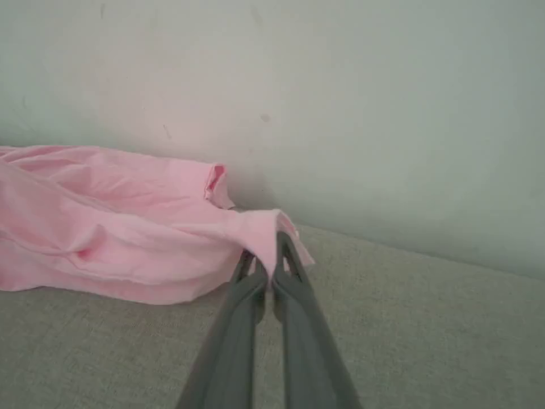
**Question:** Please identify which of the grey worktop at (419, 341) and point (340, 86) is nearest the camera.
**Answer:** The grey worktop at (419, 341)

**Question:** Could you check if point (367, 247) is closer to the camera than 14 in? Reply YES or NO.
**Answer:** YES

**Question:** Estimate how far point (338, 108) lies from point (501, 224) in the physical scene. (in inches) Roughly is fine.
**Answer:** 9 in

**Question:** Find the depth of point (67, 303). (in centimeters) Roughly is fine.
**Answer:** 20 cm

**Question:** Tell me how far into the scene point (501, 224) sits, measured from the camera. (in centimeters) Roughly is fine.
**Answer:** 32 cm

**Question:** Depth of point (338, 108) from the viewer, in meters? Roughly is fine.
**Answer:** 0.26 m

